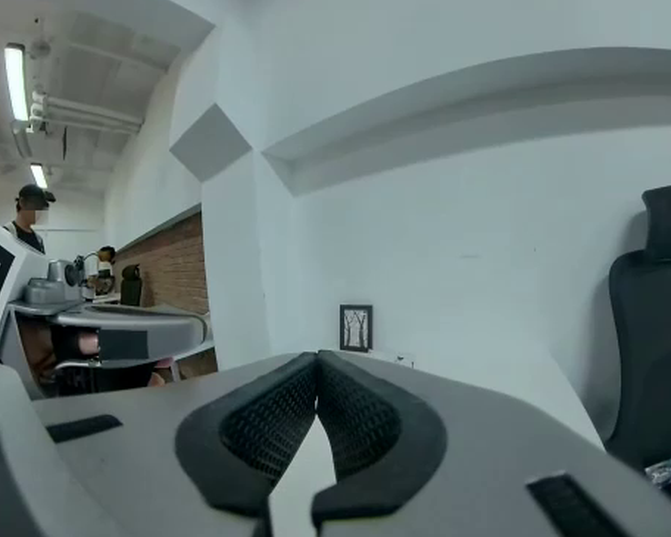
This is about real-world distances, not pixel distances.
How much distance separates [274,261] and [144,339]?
24.52 inches

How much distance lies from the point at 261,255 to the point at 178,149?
0.60 metres

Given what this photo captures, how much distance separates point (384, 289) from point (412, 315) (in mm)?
115

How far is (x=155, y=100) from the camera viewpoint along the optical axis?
144.2 centimetres

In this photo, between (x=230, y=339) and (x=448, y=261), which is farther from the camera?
(x=230, y=339)

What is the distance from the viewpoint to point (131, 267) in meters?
1.82

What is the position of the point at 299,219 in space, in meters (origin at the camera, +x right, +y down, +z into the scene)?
(-0.136, -0.182, 0.815)

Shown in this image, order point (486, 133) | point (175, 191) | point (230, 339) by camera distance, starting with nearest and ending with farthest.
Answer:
point (486, 133) → point (230, 339) → point (175, 191)

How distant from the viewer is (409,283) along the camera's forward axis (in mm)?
641

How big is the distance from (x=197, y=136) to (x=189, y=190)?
0.50 meters

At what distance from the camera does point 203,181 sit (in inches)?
33.06

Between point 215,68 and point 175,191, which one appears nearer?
point 215,68

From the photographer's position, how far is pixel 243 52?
59.3cm

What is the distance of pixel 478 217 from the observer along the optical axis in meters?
0.53

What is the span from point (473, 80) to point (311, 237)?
2.250 ft

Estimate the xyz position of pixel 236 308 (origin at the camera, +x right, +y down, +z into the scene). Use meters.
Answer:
(-0.364, 0.152, 0.776)

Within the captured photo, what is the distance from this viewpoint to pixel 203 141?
0.66m

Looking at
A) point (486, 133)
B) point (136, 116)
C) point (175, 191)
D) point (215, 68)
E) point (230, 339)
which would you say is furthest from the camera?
point (136, 116)

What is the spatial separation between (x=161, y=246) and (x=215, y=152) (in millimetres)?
1449

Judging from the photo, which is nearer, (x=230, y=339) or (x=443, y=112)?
(x=443, y=112)

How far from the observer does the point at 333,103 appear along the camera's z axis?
519mm

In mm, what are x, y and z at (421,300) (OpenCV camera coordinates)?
(249, 96, 630)

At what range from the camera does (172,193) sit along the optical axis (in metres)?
1.16
